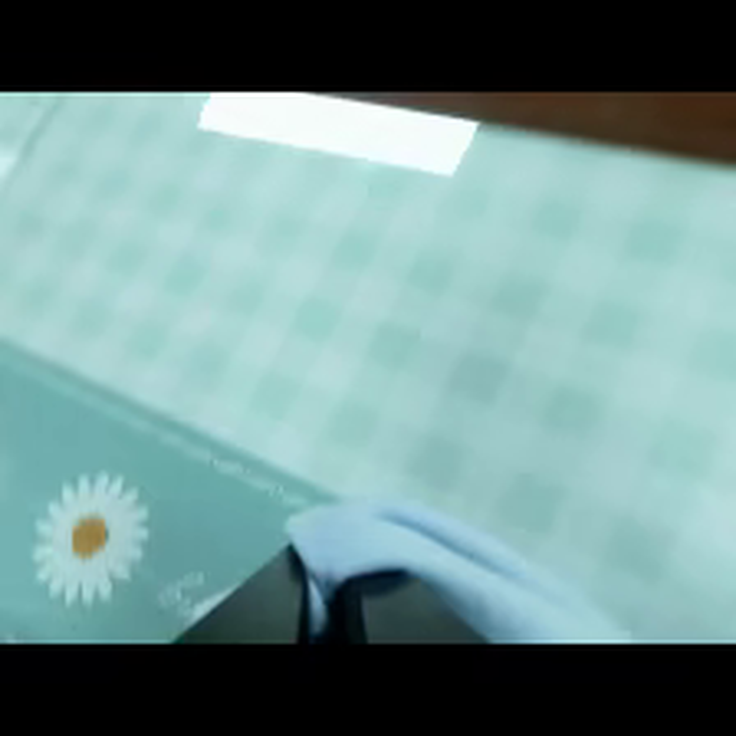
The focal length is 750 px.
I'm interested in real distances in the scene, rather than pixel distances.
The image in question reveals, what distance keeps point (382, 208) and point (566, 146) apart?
159 millimetres

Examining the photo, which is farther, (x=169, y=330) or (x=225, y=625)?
(x=169, y=330)

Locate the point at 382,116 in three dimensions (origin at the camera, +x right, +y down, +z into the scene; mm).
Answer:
(58, -270, 693)

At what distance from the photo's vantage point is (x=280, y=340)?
0.647m

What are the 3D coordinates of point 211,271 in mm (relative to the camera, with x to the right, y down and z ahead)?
(-102, -132, 714)

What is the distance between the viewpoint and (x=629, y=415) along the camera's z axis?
533 millimetres

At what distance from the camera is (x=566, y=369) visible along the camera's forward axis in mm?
561

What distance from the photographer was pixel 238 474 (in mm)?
614

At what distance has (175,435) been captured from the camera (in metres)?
0.650

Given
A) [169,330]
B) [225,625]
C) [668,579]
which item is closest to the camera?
[225,625]

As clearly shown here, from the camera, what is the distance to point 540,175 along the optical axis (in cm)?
62.6

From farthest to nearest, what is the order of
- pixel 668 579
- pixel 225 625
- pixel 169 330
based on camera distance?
pixel 169 330, pixel 668 579, pixel 225 625

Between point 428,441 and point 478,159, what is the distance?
250mm

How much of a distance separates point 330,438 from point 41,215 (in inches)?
17.28

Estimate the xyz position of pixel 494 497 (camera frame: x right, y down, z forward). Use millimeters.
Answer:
(127, 64, 546)

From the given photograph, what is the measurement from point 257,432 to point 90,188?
1.200 feet

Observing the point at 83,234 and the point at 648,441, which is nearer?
the point at 648,441

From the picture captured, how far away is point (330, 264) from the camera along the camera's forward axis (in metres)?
0.669

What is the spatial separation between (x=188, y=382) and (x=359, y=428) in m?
0.165

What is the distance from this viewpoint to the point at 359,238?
66.6 centimetres

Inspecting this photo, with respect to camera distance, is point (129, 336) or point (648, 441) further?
point (129, 336)

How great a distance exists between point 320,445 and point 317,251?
185 millimetres

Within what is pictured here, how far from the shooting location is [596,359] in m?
0.555
